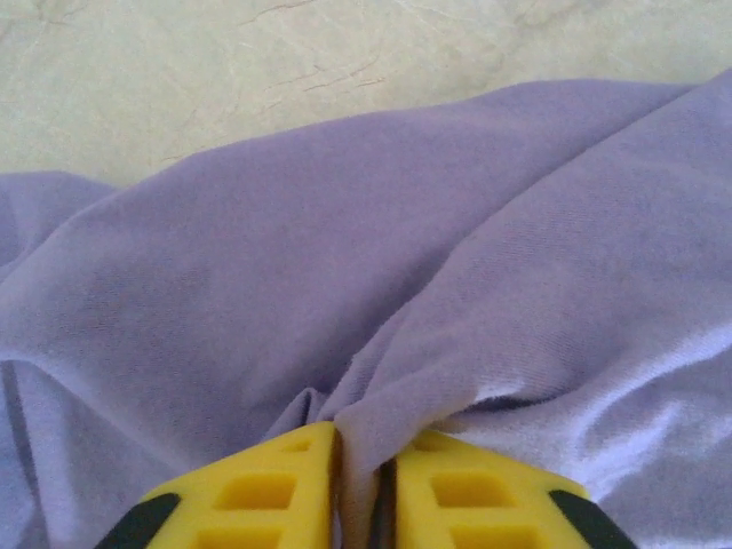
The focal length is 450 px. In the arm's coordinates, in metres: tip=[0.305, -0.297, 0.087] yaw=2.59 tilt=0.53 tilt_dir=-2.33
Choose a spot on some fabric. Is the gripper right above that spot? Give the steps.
Fabric: pixel (496, 269)
Where the gripper would land: (363, 446)
Error right in the image ≈ 0.034 m
Error up in the image ≈ 0.038 m
Image right, in the arm's axes = (cos(yaw), sin(yaw)) = (cos(2.59), sin(2.59)) = (-0.852, 0.524)
Image up, in the arm's axes = (-sin(yaw), cos(yaw)) = (-0.524, -0.852)
Move = error right · image right + error up · image up = 0.034 · (-0.852, 0.524) + 0.038 · (-0.524, -0.852) = (-0.049, -0.015) m
New position = tip + move = (0.305, -0.297) + (-0.049, -0.015) = (0.256, -0.312) m
Distance to move = √((-0.049)² + (-0.015)²) = 0.051 m
Lined up (within 0.02 m)? 0.051 ≥ 0.02, so no
